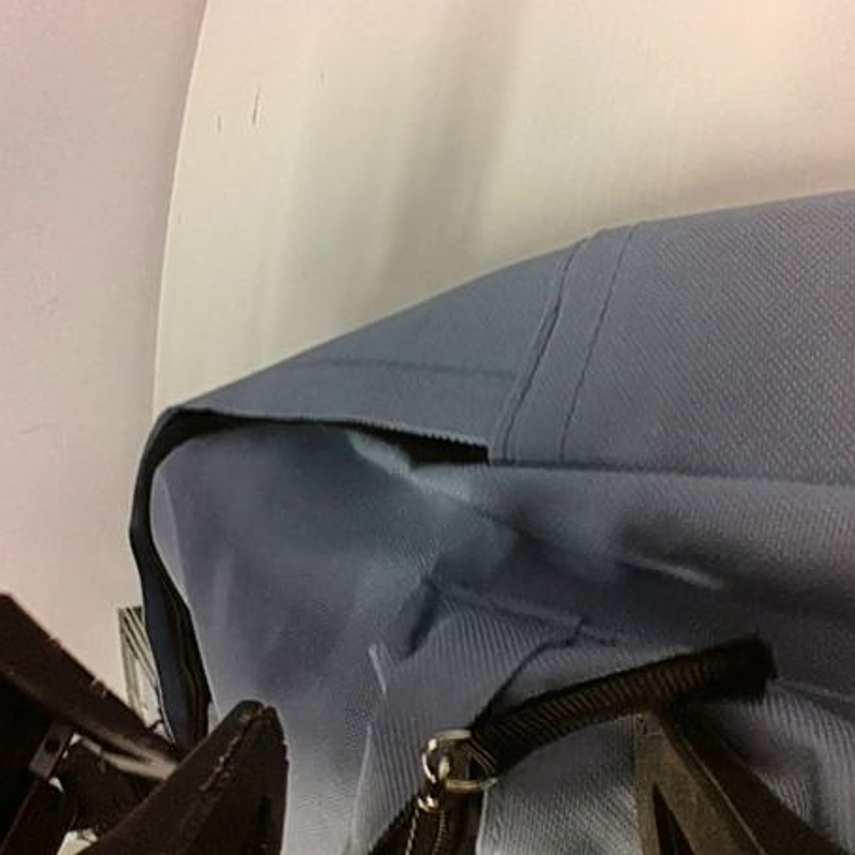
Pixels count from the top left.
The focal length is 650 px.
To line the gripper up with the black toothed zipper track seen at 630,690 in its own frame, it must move 1.1 cm up.
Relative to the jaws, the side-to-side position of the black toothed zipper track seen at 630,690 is 2.2 cm right.
